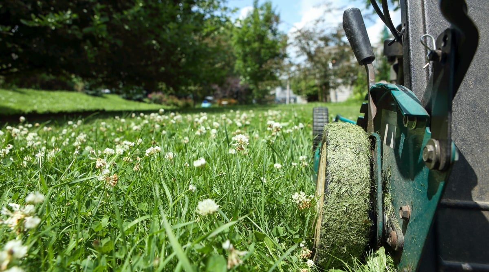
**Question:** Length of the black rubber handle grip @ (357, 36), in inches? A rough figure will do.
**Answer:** Roughly 3 in at its longest.

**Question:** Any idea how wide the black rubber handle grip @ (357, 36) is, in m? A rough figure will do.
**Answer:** About 0.03 m across.

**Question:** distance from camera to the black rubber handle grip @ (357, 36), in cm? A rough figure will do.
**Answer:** It's 56 cm away.

